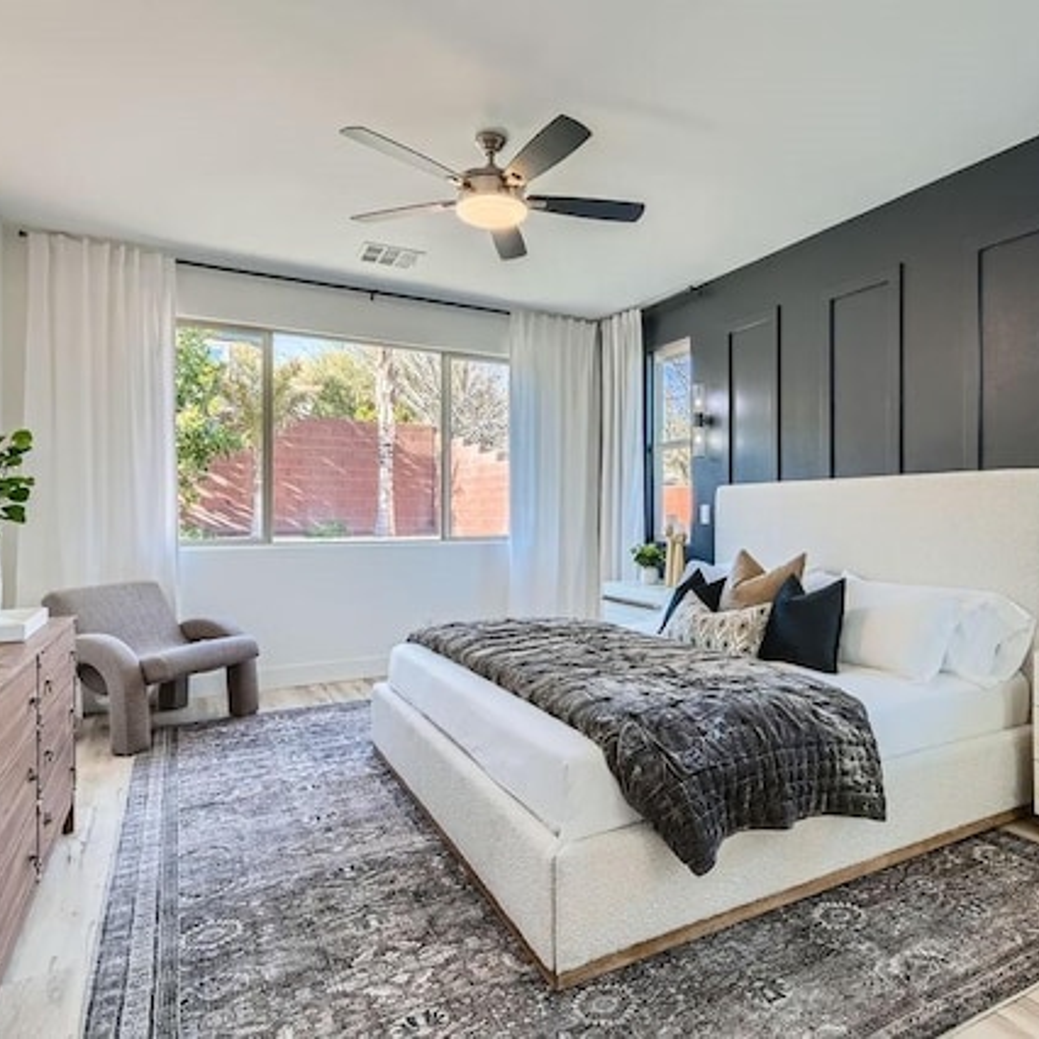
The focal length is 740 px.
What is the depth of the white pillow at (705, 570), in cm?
407.0
